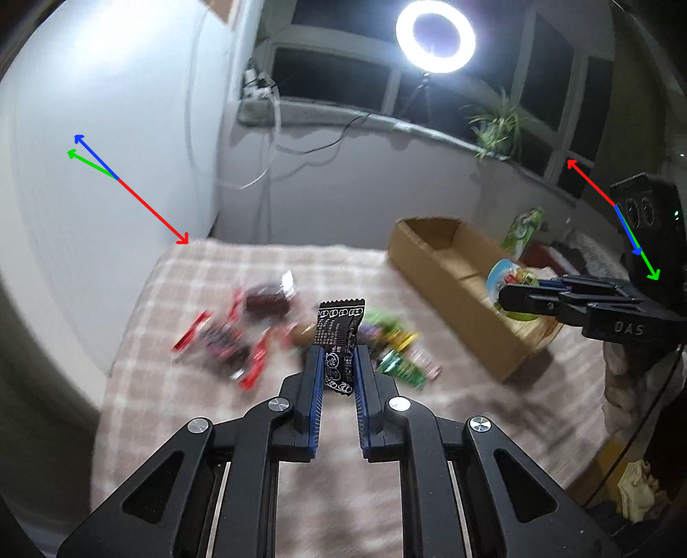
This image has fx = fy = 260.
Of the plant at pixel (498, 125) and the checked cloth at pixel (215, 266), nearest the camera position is the checked cloth.
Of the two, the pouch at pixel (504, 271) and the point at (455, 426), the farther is the pouch at pixel (504, 271).
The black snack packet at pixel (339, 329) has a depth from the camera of 12.9cm.
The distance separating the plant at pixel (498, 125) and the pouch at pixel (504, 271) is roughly 82.6cm.
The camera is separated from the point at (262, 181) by 68.4cm.
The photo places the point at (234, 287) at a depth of 28.9cm.
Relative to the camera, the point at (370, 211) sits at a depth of 80.4cm.
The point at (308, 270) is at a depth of 34.0cm.
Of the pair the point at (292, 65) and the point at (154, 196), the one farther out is the point at (292, 65).
